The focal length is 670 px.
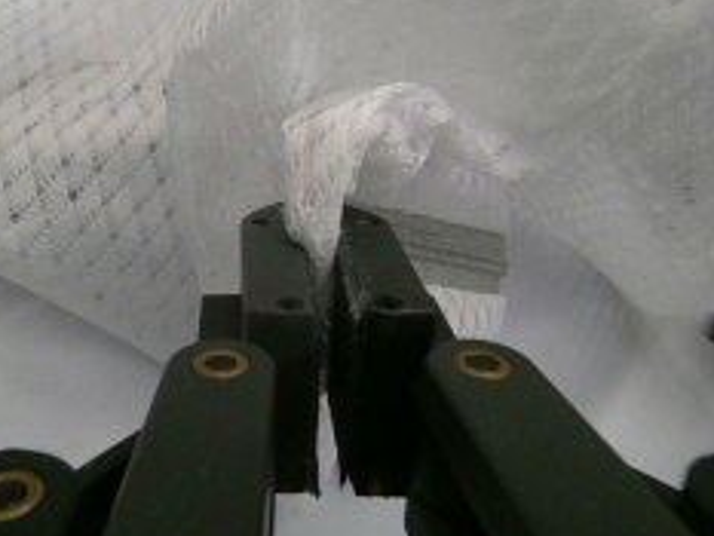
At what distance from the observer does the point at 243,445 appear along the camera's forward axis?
0.062 metres

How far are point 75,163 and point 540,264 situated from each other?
0.161 metres

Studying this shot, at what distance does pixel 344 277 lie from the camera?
0.304 feet

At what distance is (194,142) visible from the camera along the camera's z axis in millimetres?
133

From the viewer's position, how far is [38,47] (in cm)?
16.6

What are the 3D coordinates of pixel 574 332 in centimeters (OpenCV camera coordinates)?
(7.1, 2.1, 23.7)

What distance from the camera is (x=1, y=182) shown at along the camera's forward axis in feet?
0.477

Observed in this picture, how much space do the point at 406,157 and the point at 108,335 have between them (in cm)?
7.9

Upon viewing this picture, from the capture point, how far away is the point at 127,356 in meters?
0.150

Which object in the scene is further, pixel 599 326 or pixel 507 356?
pixel 599 326

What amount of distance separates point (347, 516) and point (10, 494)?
0.388 feet

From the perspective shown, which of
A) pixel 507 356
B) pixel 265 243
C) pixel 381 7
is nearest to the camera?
pixel 507 356

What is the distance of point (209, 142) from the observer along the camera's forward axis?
0.432 ft

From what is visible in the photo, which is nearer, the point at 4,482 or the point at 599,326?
the point at 4,482

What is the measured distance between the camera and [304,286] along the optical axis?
0.294ft

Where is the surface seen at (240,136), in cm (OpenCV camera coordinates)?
(-2.3, -2.6, 12.9)

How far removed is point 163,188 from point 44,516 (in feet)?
0.370

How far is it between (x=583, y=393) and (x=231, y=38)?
16.4 centimetres

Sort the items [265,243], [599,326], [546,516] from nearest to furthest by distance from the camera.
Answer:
[546,516], [265,243], [599,326]

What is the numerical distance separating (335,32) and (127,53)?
0.084m

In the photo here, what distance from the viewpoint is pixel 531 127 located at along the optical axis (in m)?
0.154

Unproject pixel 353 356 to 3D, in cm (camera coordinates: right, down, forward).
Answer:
(-0.1, 1.1, 8.4)

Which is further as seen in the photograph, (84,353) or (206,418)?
(84,353)
